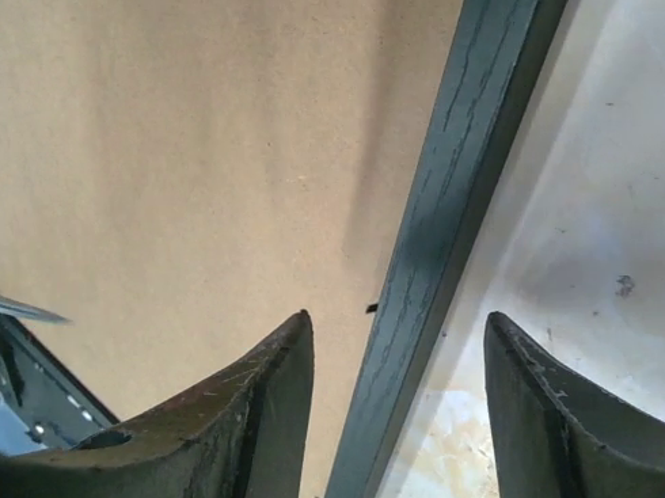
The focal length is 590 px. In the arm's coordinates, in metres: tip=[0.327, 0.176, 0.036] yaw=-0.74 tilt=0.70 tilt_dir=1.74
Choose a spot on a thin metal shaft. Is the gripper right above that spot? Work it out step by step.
Thin metal shaft: at (18, 310)
Going straight down, the gripper lands at: (432, 296)
Error right in the image ≈ -0.328 m
Error up in the image ≈ -0.129 m
Image right, in the arm's axes = (cos(yaw), sin(yaw)) = (cos(-0.74), sin(-0.74)) = (0.738, -0.674)
Image up, in the arm's axes = (-sin(yaw), cos(yaw)) = (0.674, 0.738)
Move = error right × image right + error up × image up = -0.328 × (0.738, -0.674) + (-0.129) × (0.674, 0.738) = (-0.329, 0.126) m
Target = tip + move = (0.327, 0.176) + (-0.329, 0.126) = (-0.002, 0.302) m
Length of the move = √((-0.329)² + 0.126²) = 0.352 m
Lined up (within 0.02 m)? 0.352 ≥ 0.02, so no
